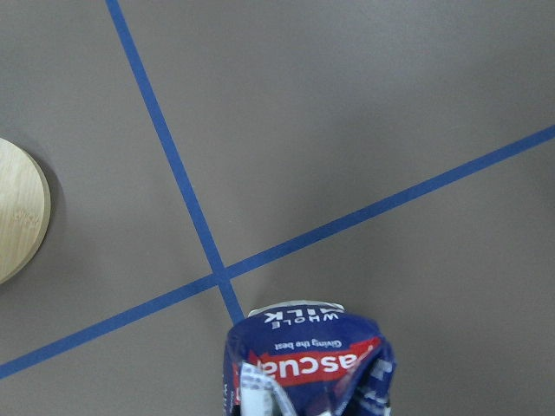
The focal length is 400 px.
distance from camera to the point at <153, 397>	0.306 m
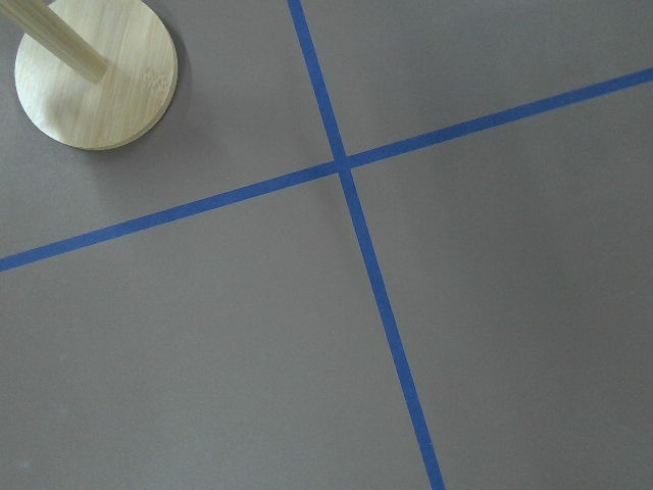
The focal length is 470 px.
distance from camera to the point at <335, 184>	0.372 m
